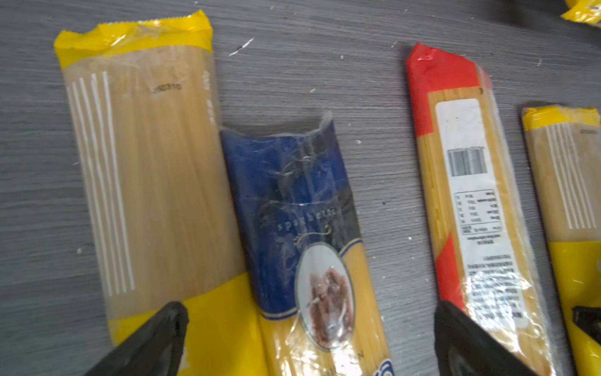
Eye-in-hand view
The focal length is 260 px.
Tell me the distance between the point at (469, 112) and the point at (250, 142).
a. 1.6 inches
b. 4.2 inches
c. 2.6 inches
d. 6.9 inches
d
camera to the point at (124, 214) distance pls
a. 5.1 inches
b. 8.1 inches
a
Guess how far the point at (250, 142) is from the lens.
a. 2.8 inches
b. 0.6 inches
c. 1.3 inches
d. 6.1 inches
d
